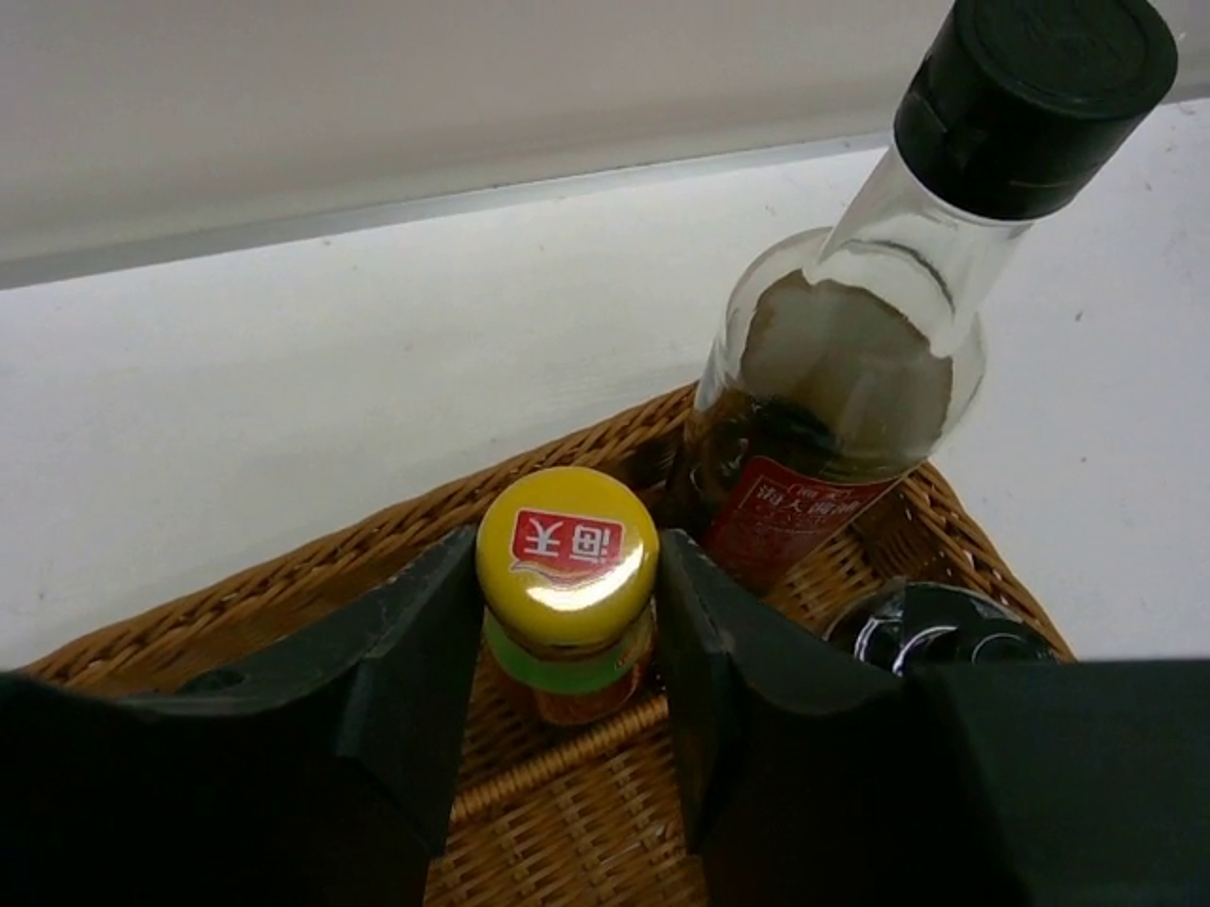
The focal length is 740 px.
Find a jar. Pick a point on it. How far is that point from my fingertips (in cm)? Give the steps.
Where the fingertips would meet: pixel (567, 546), depth ≈ 14.9 cm
Jar: pixel (570, 539), depth ≈ 12.9 cm
Ahead = object depth - fingertip depth = 12.9 - 14.9 = -2.0 cm
Right of the fingertips ≈ 0.1 cm
Down from the fingertips ≈ -0.3 cm
Total distance = sqrt(ahead^2 + right^2 + down^2) = sqrt((-2.0)^2 + 0.1^2 + (-0.3)^2) = 2.0 cm
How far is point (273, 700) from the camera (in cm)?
6.5
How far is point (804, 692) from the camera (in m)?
0.069
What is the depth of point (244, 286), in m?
0.388
